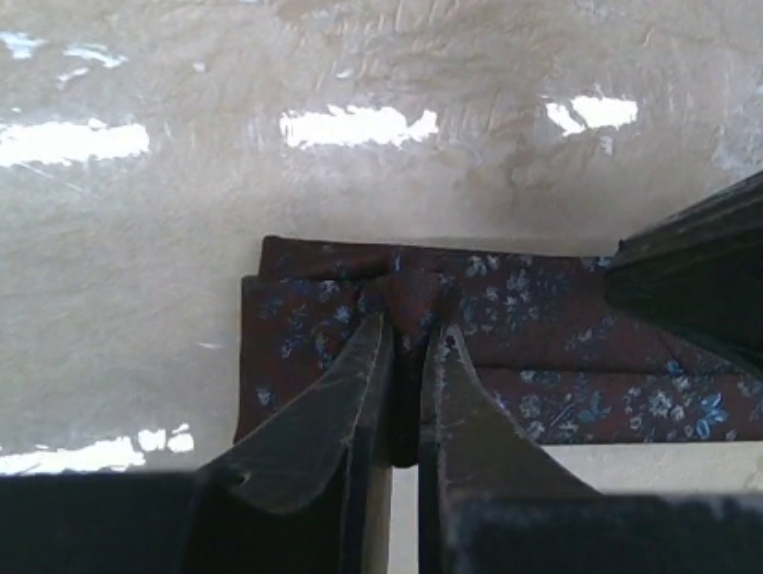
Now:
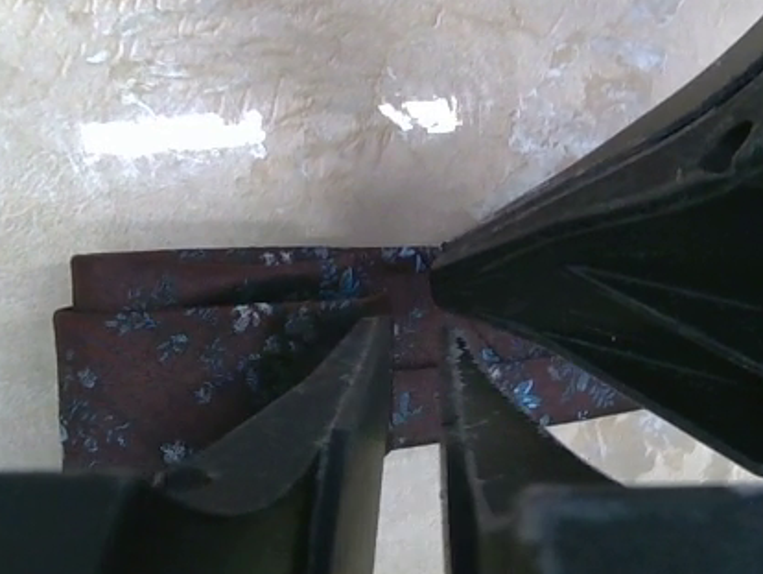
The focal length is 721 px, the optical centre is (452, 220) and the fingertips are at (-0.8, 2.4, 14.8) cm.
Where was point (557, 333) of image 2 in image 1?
[744, 347]
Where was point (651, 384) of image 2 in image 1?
out of view
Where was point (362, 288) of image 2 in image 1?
[558, 293]
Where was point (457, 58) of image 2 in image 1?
[664, 75]
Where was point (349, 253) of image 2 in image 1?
[551, 260]
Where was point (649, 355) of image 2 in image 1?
out of view
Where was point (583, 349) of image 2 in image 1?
out of view
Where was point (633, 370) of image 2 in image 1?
out of view
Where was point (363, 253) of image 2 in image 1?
[565, 261]
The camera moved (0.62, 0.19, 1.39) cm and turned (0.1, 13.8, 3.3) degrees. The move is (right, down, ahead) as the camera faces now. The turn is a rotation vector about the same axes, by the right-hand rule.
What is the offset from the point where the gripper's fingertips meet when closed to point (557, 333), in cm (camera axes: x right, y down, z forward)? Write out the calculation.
Match in image 1: (744, 347)
Lens distortion: too large to triangulate
Depth by eye ≈ 14.7 cm
Right of the camera = (x - centre x) · depth / focal length = (557 - 452) · 14.7 / 721 = 2.1 cm
Down from the camera = (y - centre y) · depth / focal length = (333 - 220) · 14.7 / 721 = 2.3 cm
From the fingertips = (right, down, depth) - fingertips = (2.1, 2.3, 14.7) - (-0.8, 2.4, 14.8) = (2.9, -0.1, -0.1) cm
Between the fingers? maybe
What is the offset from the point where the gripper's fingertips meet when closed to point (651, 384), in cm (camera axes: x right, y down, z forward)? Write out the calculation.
Match in image 1: out of view, so can't triangulate
Depth by eye ≈ 13.8 cm
Right of the camera = (x - centre x) · depth / focal length = (651 - 452) · 13.8 / 721 = 3.8 cm
Down from the camera = (y - centre y) · depth / focal length = (384 - 220) · 13.8 / 721 = 3.1 cm
From the fingertips = (right, down, depth) - fingertips = (3.8, 3.1, 13.8) - (-0.8, 2.4, 14.8) = (4.6, 0.7, -1.0) cm
Between the fingers? maybe
